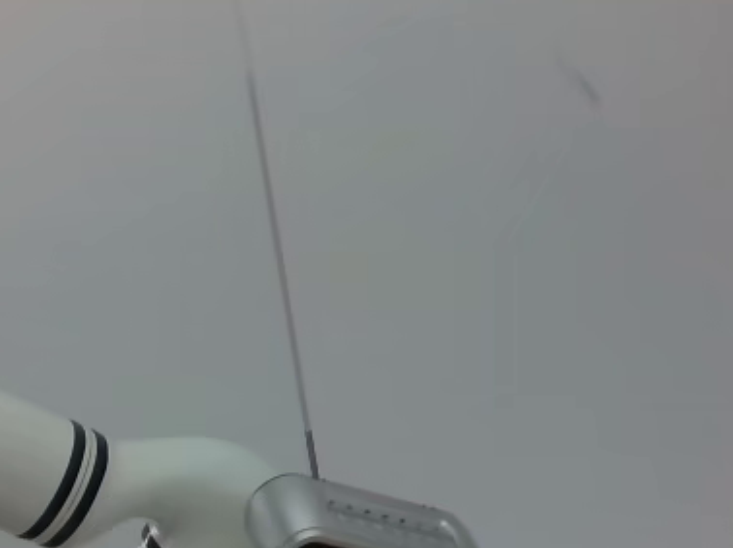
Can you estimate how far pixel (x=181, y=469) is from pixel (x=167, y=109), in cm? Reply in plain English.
Pixel (x=167, y=109) and pixel (x=181, y=469) are 39.1 cm apart.
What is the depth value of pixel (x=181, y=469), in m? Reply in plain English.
The estimated depth of pixel (x=181, y=469) from the camera is 0.455 m.
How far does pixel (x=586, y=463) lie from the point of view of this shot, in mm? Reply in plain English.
The range from the camera to pixel (x=586, y=463) is 829 mm.
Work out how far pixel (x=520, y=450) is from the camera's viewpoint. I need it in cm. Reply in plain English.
Looking through the camera, pixel (x=520, y=450) is about 82.4 cm away.
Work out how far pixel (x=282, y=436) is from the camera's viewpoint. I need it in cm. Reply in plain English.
The camera is separated from pixel (x=282, y=436) by 80.5 cm.
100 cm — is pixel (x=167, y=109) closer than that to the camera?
yes
